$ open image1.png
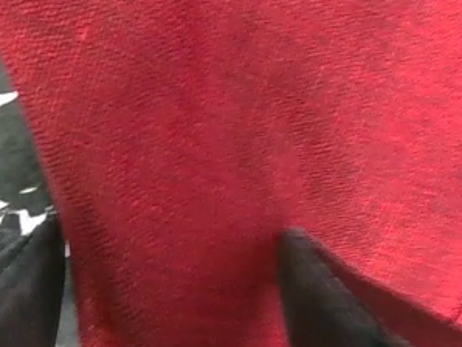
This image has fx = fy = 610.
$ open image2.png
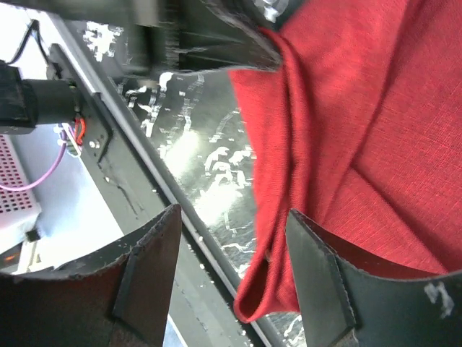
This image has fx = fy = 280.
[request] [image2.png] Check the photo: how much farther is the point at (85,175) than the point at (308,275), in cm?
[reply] 36.8 centimeters.
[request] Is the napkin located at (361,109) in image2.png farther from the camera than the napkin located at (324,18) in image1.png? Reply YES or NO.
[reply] YES.
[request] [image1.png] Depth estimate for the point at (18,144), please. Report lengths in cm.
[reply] 14.1 centimeters.
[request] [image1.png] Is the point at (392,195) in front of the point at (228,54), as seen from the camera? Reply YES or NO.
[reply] NO.
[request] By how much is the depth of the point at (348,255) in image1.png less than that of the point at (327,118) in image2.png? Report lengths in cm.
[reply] 4.0 centimeters.
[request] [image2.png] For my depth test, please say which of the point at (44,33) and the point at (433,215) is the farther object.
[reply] The point at (44,33).
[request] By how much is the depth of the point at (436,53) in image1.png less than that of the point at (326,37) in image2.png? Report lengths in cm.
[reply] 3.6 centimeters.
